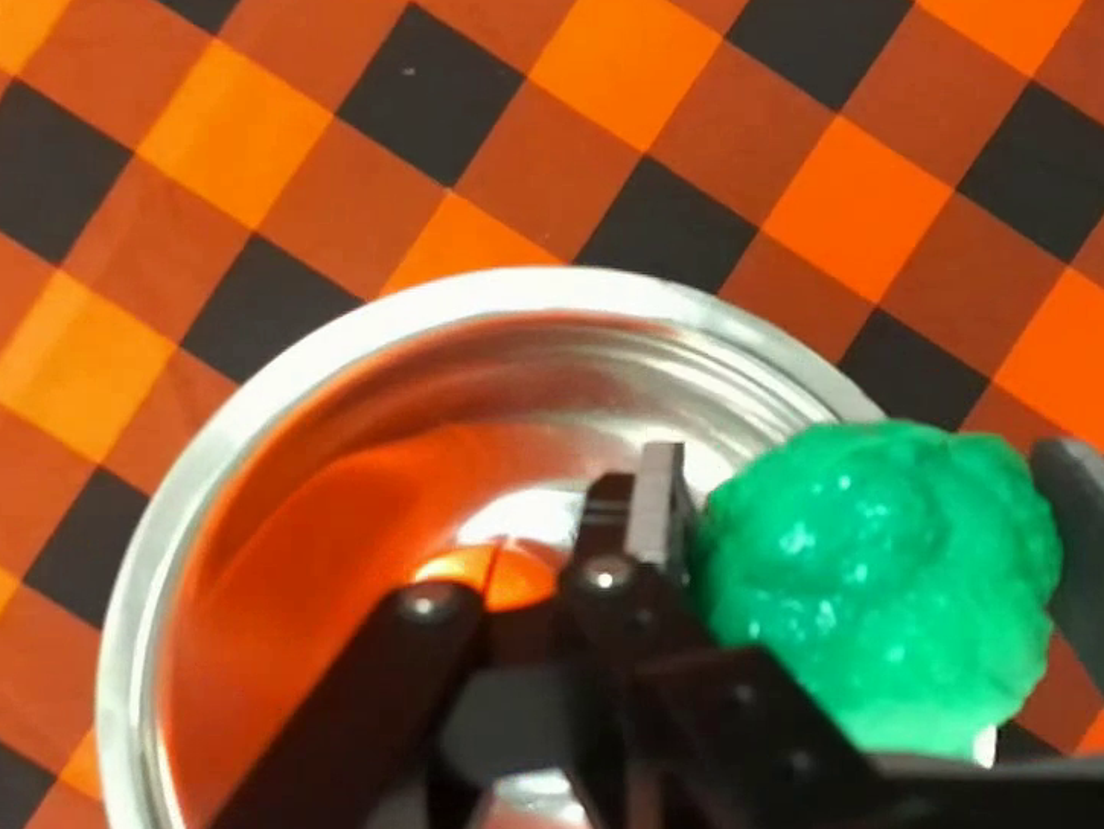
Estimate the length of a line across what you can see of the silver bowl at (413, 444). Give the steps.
Physical size ≈ 16.5 cm
Edge pixels: (97, 707), (713, 297)
Size in pixels = √((713 − 97)² + (707 − 297)²) = 740 px
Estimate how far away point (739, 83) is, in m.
0.327
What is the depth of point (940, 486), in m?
0.145
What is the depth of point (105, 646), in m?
0.250
